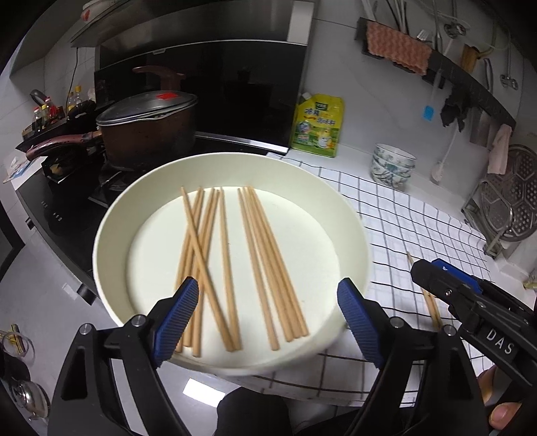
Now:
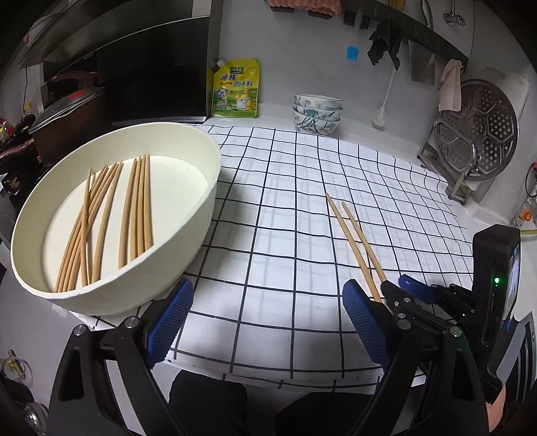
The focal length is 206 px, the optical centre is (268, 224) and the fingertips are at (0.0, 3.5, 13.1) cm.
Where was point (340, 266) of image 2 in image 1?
[419, 315]
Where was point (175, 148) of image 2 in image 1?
[288, 189]
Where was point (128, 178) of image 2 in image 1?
[240, 213]
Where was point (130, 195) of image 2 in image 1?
[251, 235]
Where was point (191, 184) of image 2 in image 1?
[314, 237]
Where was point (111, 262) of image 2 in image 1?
[251, 309]
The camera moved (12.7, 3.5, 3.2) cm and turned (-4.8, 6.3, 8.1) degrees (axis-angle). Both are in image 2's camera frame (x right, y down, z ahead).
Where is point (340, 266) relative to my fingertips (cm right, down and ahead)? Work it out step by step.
In image 1: (419, 315)
Lens distortion: too large to triangulate
Depth by eye ≈ 21.5 cm
Right of the camera ≈ 7.9 cm
Down from the camera ≈ 4.6 cm
From the fingertips = (right, down, depth) - fingertips = (7.9, 4.6, 21.5) - (0.0, 3.5, 13.1) = (7.9, 1.1, 8.4) cm
Would closing now pinch that exact spot? no
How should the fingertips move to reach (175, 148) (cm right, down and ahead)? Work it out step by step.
In image 1: (288, 189)
Lens distortion: too large to triangulate
Depth by eye ≈ 27.3 cm
Right of the camera ≈ -14.2 cm
Down from the camera ≈ -11.6 cm
From the fingertips = (right, down, depth) - fingertips = (-14.2, -11.6, 27.3) - (0.0, 3.5, 13.1) = (-14.2, -15.1, 14.2) cm
Would closing now pinch that exact spot? no
